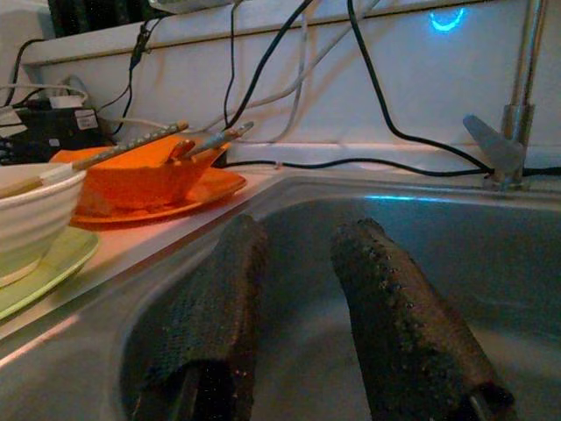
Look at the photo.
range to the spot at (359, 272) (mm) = 82
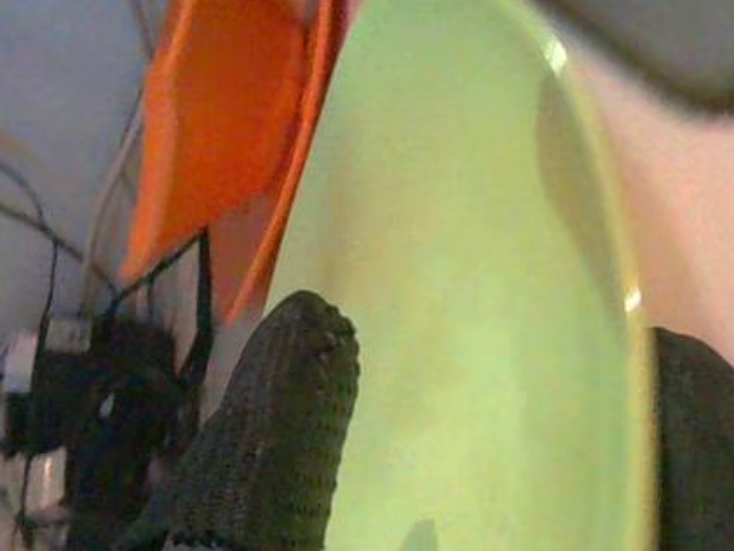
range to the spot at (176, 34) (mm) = 267
